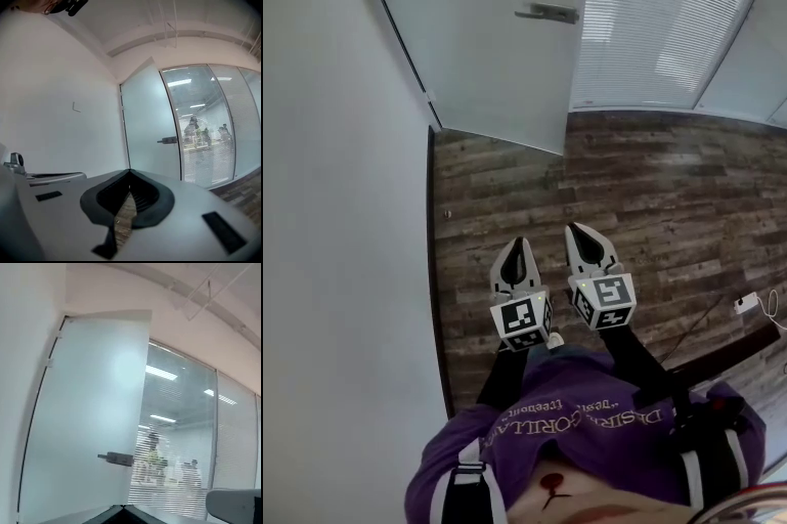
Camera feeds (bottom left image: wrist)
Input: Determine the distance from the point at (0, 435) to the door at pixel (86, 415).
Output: Around 0.581m
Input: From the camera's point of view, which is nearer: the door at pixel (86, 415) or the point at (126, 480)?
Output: The point at (126, 480)
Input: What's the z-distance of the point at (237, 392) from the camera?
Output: Around 2.101m
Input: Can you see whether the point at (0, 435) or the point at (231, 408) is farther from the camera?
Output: The point at (231, 408)
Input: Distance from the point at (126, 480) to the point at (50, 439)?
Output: Around 0.640m
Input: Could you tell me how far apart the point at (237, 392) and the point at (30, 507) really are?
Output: Around 2.868m
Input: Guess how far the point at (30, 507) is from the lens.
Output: Around 0.818m
